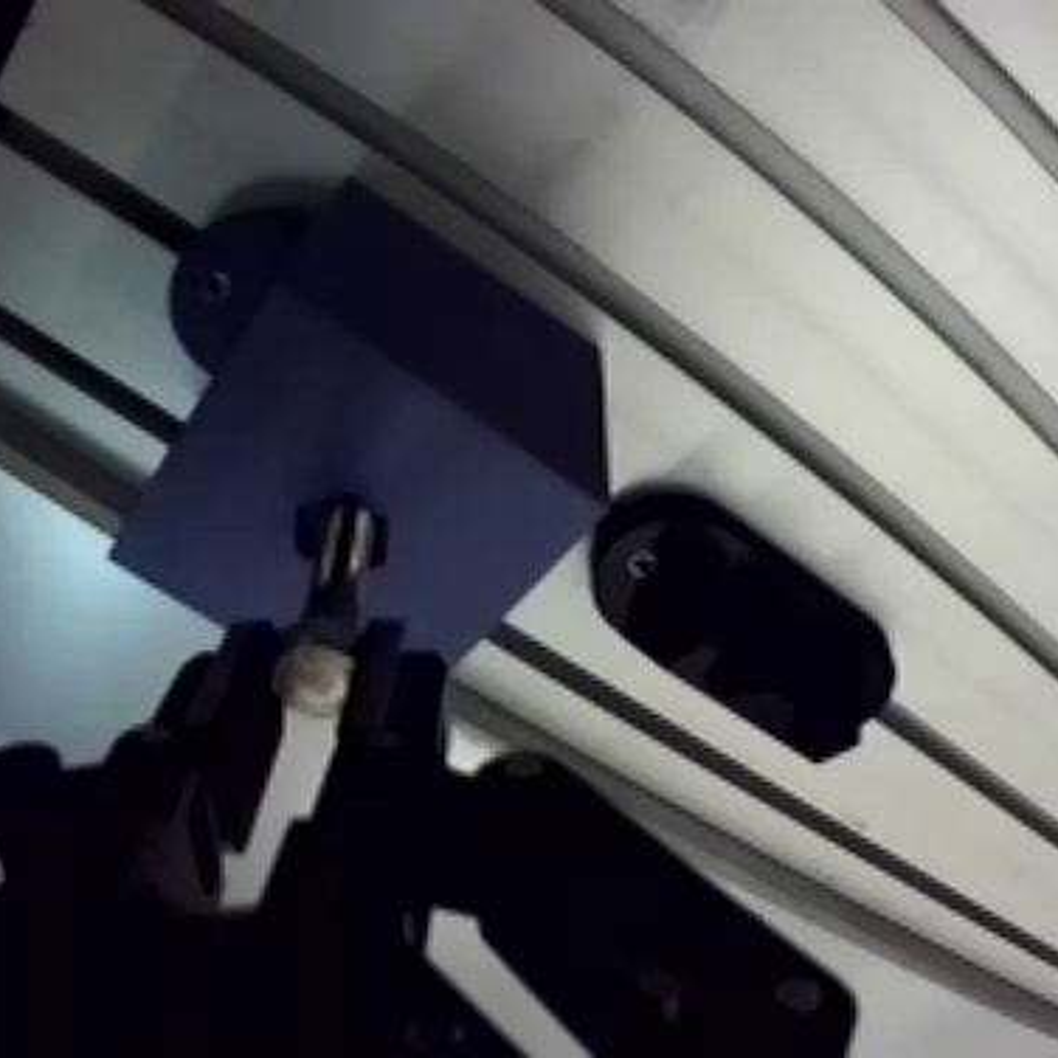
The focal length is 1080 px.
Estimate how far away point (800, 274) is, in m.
0.244
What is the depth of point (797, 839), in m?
0.362
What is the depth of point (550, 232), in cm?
24.9
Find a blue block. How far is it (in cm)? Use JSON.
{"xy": [409, 386], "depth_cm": 19.0}
